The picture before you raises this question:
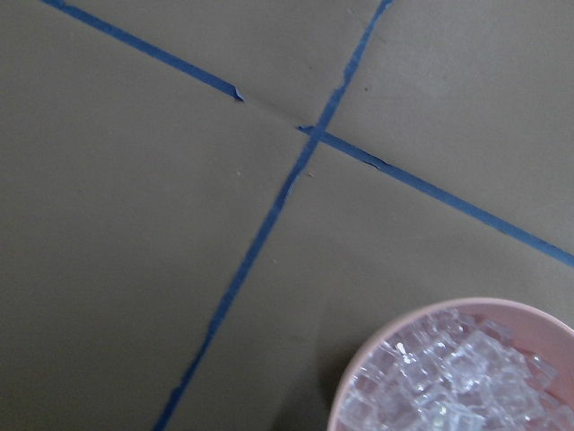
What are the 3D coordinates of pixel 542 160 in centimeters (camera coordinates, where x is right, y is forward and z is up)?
(23.5, 38.3, 5.0)

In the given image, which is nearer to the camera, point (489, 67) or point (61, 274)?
point (61, 274)

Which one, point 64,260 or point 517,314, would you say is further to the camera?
point 64,260

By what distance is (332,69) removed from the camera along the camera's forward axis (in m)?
0.384

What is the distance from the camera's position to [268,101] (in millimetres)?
379

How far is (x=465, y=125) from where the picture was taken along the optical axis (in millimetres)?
383

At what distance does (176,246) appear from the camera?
1.204ft

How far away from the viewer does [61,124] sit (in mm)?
372

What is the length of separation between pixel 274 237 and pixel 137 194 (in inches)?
5.04

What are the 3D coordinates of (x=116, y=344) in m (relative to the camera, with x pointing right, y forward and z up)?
(-0.149, 0.359, -0.113)

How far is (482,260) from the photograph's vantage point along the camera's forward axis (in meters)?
0.374

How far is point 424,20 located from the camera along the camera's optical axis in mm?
390

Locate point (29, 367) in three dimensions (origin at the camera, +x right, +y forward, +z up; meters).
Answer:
(-0.223, 0.356, -0.132)

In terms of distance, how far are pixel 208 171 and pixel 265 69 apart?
10.8 centimetres

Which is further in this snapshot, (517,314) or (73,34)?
(73,34)

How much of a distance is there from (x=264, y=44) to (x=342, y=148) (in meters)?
0.121

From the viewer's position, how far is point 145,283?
1.194 feet

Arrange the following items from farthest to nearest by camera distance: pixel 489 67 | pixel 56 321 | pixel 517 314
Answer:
pixel 489 67 > pixel 56 321 > pixel 517 314

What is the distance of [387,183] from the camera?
0.377 metres

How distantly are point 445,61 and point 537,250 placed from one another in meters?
0.194

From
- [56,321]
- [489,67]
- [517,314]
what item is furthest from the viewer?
[489,67]

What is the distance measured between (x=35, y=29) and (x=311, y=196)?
11.65 inches

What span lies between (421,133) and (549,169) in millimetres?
124
